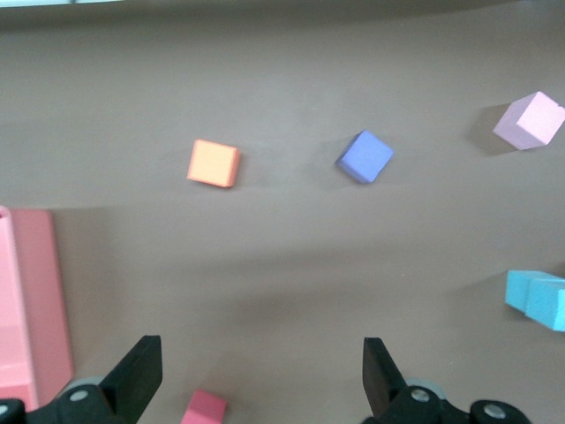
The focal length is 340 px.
Find the depth of the spot at column 421, row 202. Report lengths in cm. A rough figure will do.
59 centimetres
Find the distance between the spot at column 345, row 206 and the camera. Report lengths in cm. A rough figure will do.
58 centimetres
What's the spatial distance between the spot at column 345, row 206 and the spot at column 421, row 202? Report lengths in cm. A rough figure will do.
13 centimetres
What's the camera depth reading for the spot at column 419, row 89? Report lengths in cm. A rough figure will do.
57 centimetres
How far is the spot at column 186, row 84 from where the picture was taken? Report lengths in cm. A rough figure will do.
56 centimetres
i need the depth for the spot at column 107, row 246
Report lengths in cm. A rough figure will do.
58 centimetres
